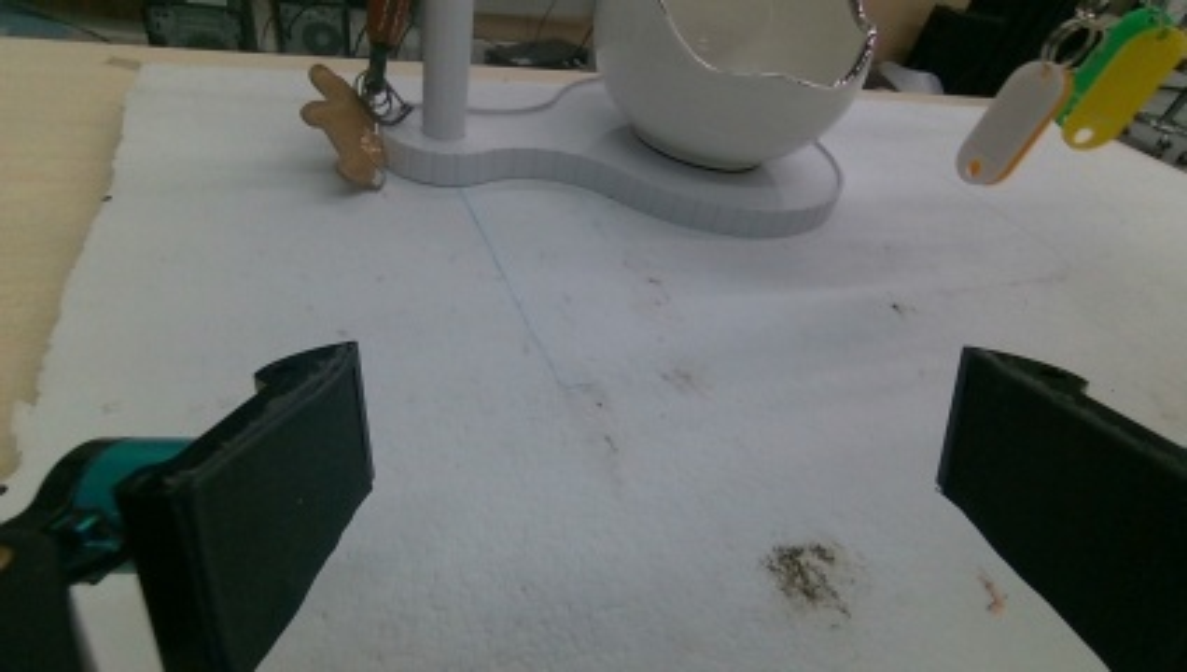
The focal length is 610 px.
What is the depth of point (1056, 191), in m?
0.450
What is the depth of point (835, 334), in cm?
25.0
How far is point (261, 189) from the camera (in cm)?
24.6
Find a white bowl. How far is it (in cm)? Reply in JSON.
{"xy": [732, 77], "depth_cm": 25.5}
